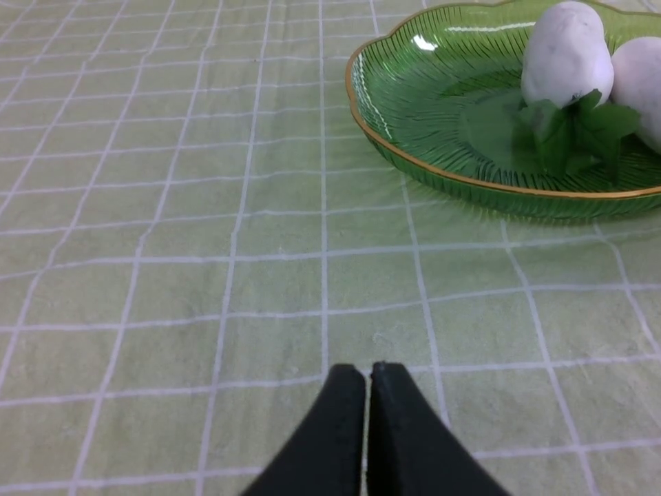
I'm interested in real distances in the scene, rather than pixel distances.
The vector from the spot at pixel (555, 418) to the spot at pixel (292, 100) has a length of 29.9 cm.
The vector from the spot at pixel (418, 118) to the spot at pixel (205, 202) has a length of 15.3 cm.
The vector from the spot at pixel (534, 69) to the spot at pixel (516, 29) has a length of 9.2 cm.
From the lens, the spot at pixel (205, 202) is about 37.0 cm away.
Relative to the camera, the spot at pixel (125, 215) sits at a depth of 36.5 cm.
